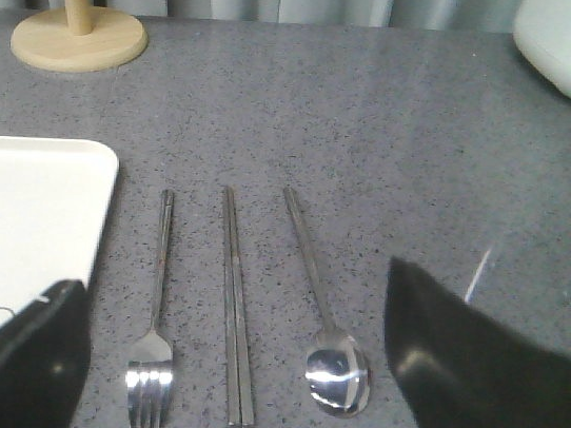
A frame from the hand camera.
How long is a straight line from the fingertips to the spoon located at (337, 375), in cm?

21.0 centimetres

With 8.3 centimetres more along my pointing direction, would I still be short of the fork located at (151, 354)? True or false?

true

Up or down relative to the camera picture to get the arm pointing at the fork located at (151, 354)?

down

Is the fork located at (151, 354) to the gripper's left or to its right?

left

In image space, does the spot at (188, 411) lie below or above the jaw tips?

below

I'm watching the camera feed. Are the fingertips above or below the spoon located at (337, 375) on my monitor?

above

